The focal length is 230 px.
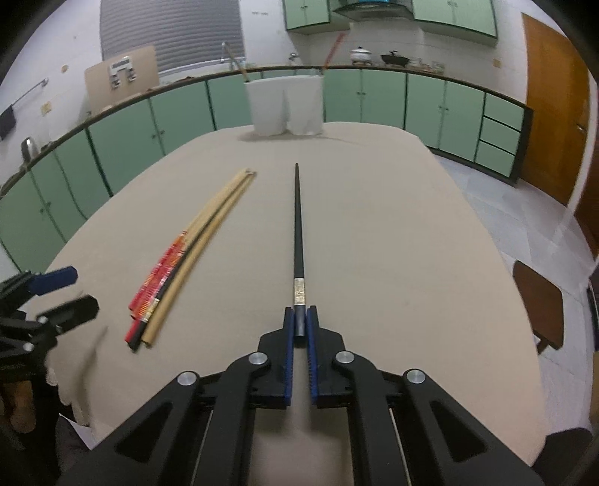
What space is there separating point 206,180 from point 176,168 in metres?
0.126

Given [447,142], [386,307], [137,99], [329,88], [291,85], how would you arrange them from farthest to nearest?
[329,88] → [447,142] → [137,99] → [291,85] → [386,307]

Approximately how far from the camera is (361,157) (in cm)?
30.4

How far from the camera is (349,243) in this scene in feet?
0.568

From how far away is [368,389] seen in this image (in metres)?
0.060

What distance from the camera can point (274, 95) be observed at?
1.170 feet

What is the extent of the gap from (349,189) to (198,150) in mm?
362

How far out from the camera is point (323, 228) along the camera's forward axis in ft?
0.621

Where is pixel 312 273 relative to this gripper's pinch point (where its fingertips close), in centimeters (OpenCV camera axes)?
(0.8, -2.4, 2.6)

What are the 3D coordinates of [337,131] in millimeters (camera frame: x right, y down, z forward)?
(78, -258, 426)

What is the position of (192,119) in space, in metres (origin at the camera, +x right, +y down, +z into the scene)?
(-0.734, -0.936, 1.260)

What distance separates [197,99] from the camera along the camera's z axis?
120.4cm

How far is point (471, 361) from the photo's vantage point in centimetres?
9.4

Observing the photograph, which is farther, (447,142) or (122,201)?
(447,142)

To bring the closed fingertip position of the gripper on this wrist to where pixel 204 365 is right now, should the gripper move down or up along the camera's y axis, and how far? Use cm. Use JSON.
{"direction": "down", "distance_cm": 2.5}

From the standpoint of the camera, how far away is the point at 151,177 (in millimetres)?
350

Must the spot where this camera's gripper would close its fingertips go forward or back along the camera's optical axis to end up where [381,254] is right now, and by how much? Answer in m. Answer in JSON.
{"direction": "forward", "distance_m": 0.033}

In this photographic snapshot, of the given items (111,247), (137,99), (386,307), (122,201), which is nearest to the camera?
(386,307)

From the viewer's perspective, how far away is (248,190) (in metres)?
0.252

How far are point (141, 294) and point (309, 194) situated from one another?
0.183 metres

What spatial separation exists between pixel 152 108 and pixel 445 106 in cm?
223.5

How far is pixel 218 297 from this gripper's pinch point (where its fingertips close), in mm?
57

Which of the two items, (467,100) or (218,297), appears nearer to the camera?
(218,297)

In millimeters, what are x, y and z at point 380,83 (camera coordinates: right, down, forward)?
(762, -1605, 1618)

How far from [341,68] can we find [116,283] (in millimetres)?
2550

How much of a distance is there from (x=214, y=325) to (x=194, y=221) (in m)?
0.123
